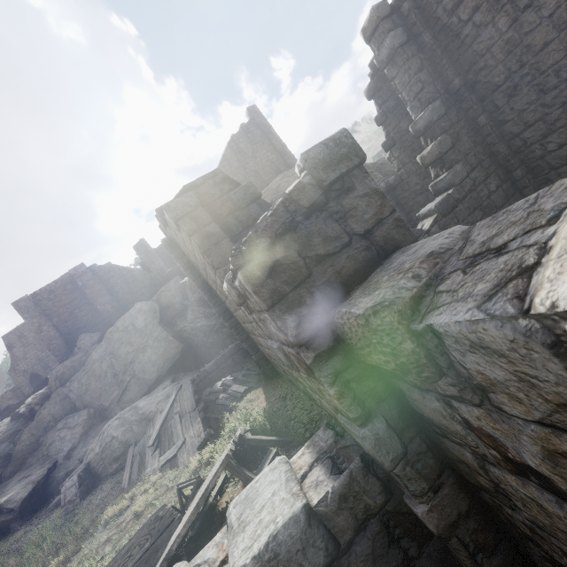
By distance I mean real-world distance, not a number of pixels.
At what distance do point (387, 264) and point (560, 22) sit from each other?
9320mm

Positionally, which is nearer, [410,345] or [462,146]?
[410,345]

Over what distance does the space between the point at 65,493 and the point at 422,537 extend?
15753 mm

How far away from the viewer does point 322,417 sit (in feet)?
21.0

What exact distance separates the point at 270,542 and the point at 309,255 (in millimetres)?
1990

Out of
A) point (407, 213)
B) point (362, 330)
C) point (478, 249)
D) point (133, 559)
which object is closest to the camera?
point (478, 249)

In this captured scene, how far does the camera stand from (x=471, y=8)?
7.48 metres

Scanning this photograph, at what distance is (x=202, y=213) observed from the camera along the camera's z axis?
6301mm

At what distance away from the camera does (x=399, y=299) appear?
1.29 meters

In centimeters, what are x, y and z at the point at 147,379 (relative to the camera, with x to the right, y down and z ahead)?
(-916, 647, 1909)

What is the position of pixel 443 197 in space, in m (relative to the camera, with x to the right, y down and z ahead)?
(4.63, -2.50, 8.20)

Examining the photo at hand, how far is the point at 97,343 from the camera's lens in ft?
72.9

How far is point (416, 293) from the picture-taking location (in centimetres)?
130

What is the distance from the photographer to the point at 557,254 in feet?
2.55

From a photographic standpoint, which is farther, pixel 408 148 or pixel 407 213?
pixel 407 213

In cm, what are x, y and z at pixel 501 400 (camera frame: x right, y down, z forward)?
(82, 44, 107)

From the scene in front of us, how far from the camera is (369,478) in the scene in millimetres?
2213

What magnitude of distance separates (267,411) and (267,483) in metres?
5.25

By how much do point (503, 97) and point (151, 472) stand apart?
15.8 metres

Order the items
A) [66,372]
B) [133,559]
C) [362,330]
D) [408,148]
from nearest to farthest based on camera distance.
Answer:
1. [362,330]
2. [133,559]
3. [408,148]
4. [66,372]

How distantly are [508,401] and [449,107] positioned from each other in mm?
10473

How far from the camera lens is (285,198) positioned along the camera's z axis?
199 cm

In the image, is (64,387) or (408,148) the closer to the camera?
(408,148)
